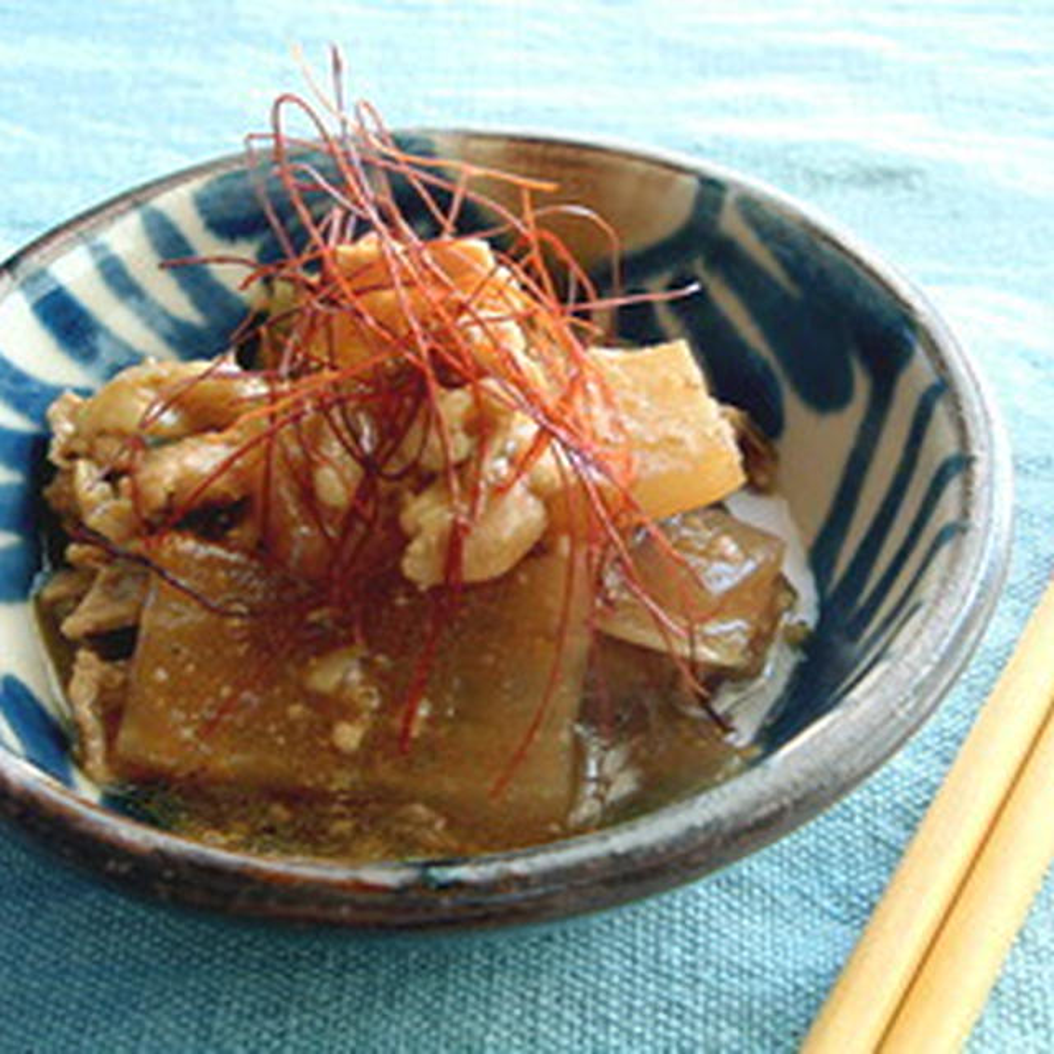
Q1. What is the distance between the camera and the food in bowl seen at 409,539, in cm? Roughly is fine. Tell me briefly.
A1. In camera coordinates, the food in bowl seen at 409,539 has a depth of 30 cm.

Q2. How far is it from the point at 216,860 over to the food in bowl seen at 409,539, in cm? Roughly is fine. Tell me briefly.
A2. From the point at 216,860 to the food in bowl seen at 409,539 it is 6 cm.

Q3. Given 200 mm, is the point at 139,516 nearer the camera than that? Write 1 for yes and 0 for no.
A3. 0

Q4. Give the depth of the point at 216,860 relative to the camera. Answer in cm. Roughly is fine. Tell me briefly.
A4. The distance from the camera to the point at 216,860 is 25 cm.

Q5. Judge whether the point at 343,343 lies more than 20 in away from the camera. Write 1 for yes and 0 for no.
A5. 0

